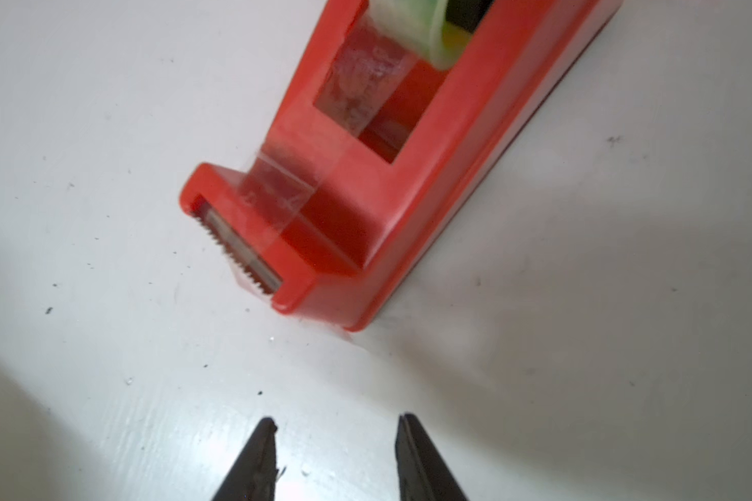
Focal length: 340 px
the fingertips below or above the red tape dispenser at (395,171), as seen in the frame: below
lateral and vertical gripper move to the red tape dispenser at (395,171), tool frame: right 18 millimeters, up 62 millimeters
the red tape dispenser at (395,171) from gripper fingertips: 72 millimeters
